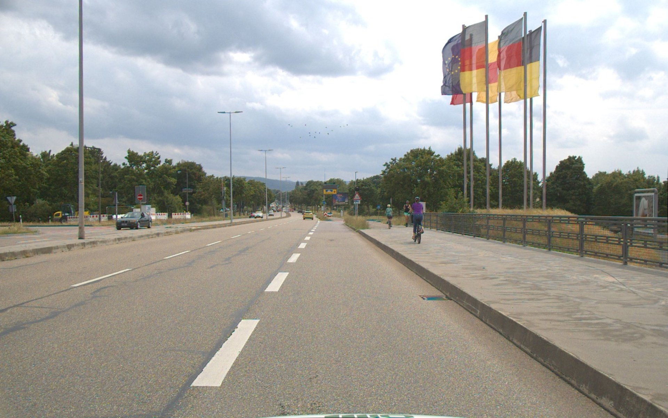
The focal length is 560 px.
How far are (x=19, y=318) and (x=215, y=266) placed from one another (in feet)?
22.9

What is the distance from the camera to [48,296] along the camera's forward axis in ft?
31.5

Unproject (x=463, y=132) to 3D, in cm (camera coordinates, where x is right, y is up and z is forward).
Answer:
(1313, 737, 5939)

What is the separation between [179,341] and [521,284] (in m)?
6.18

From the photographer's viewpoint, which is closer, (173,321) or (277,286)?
(173,321)

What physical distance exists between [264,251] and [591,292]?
492 inches

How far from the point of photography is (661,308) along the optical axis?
7457 mm

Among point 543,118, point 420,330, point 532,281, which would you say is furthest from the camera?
point 543,118

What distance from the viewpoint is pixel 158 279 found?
11910 millimetres

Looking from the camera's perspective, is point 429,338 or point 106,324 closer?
point 429,338

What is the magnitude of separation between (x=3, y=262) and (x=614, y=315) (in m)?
13.8

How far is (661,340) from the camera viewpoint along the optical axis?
5.75 meters

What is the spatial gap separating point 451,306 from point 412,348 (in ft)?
9.58

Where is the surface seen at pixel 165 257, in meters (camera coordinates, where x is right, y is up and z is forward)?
(-5.17, -1.46, 16.67)

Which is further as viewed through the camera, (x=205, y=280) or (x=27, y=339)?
(x=205, y=280)

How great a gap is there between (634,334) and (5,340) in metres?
7.07

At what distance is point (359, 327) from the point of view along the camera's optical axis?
747cm

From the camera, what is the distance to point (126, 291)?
1027cm

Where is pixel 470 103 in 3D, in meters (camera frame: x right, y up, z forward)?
(14.58, 10.77, 62.60)

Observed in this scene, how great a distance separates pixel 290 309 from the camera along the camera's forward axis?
8.71m

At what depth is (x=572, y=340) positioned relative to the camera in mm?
5863

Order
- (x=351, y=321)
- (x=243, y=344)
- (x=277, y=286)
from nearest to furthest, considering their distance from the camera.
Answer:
(x=243, y=344) < (x=351, y=321) < (x=277, y=286)

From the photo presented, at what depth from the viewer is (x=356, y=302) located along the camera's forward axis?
31.3 feet
